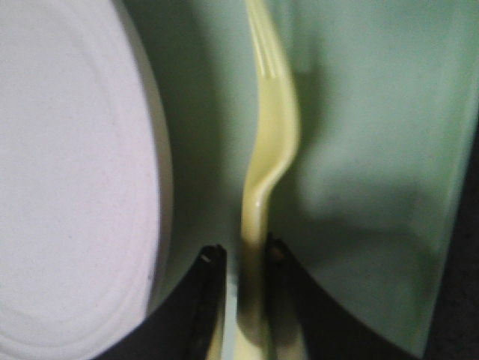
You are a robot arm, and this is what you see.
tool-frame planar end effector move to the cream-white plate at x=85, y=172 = 6.6 cm left / 1.7 cm up
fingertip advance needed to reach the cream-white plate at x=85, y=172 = 4.4 cm
